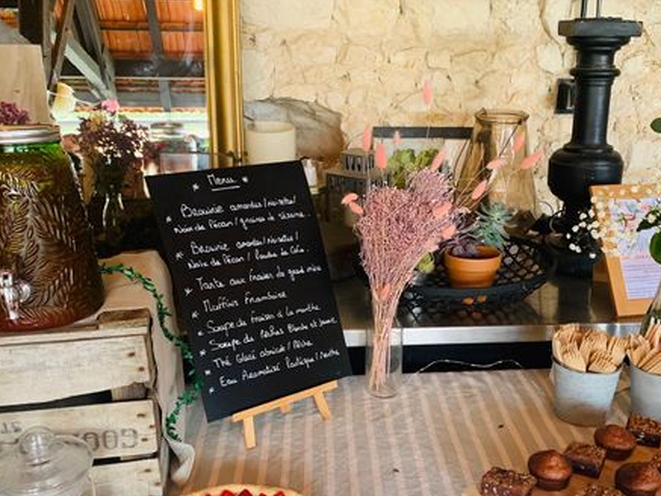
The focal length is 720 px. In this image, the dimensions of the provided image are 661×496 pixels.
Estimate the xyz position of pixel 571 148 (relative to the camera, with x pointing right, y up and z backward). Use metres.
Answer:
(0.60, 0.25, -1.79)

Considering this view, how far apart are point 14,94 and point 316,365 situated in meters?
0.72

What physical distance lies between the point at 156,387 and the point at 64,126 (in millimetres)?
944

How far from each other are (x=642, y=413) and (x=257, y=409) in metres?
0.64

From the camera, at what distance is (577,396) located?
1.17m

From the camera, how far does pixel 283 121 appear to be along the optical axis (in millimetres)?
2020

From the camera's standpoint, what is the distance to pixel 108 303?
1.02m

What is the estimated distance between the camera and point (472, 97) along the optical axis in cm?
203

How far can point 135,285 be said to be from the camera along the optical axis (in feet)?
3.62

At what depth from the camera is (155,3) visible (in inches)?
71.2

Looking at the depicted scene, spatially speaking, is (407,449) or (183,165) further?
(183,165)

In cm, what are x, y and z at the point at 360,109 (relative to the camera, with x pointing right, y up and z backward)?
(9, 38, -203)

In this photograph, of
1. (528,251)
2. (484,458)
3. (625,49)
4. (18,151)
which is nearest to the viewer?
(18,151)

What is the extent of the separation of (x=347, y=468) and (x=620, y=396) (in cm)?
55

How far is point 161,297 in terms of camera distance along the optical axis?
44.0 inches

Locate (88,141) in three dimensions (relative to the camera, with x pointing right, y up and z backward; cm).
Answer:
(-44, 19, -137)

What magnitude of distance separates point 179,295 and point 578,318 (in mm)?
835

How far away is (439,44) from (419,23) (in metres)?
0.08

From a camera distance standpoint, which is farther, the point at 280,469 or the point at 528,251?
the point at 528,251

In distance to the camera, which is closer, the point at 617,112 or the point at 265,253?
the point at 265,253

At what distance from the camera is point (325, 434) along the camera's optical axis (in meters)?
1.18

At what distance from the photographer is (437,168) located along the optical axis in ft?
3.90

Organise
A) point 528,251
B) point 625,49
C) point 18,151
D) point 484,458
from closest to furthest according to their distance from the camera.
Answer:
point 18,151, point 484,458, point 528,251, point 625,49
